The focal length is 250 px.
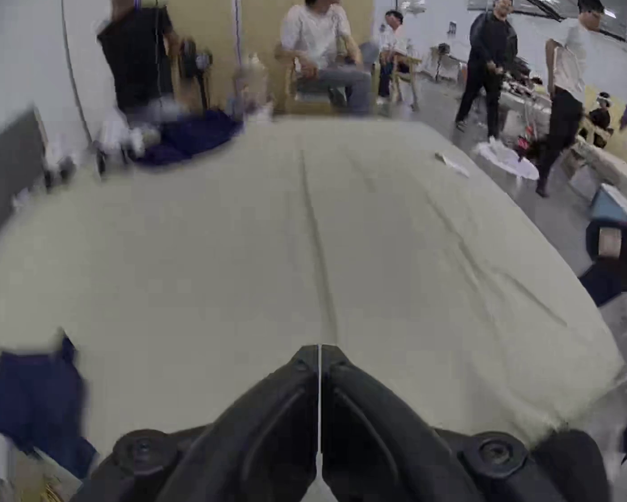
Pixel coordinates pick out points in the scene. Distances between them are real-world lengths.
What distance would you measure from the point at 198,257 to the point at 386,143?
2.293 ft

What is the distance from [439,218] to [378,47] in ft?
4.299

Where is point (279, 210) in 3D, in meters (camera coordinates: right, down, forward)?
(-0.072, -0.085, 0.528)

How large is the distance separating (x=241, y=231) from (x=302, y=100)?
1236 millimetres

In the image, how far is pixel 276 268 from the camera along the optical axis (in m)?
0.422

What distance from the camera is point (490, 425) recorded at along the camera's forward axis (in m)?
0.227

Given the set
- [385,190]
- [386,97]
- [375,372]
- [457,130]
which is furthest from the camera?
[386,97]

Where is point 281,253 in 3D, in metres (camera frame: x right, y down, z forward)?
(-0.056, 0.005, 0.445)

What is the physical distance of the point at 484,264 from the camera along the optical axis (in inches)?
16.53

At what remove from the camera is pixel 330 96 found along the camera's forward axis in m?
1.263

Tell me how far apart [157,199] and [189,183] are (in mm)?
96

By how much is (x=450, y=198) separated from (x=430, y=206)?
0.088 m

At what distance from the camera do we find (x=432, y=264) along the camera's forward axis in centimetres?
42.3

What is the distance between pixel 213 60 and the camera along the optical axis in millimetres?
1437

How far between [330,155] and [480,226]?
456 millimetres

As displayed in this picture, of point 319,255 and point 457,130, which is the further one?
point 457,130

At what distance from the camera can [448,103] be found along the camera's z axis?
351.3 cm

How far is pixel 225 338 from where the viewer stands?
0.335m

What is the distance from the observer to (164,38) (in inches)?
31.87

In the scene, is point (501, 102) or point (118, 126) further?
point (501, 102)

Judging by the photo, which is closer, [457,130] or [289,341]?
[289,341]

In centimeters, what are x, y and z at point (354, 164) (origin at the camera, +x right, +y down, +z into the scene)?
(11.6, -24.2, 67.8)

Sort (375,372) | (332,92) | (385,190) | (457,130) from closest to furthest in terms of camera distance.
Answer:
(375,372) → (385,190) → (332,92) → (457,130)
